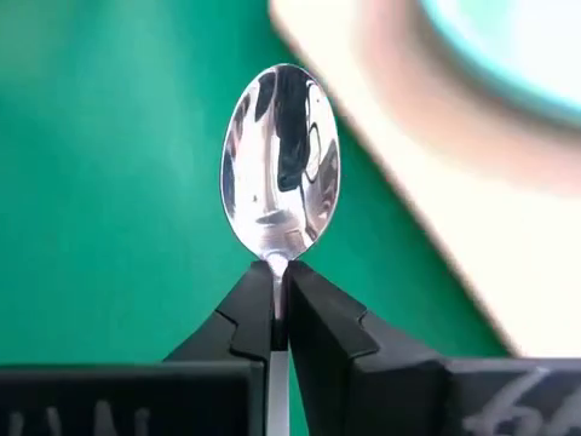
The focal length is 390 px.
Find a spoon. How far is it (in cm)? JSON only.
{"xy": [281, 143], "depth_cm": 11.0}
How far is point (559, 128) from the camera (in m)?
0.200
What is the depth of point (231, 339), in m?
0.064
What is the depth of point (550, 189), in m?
0.189
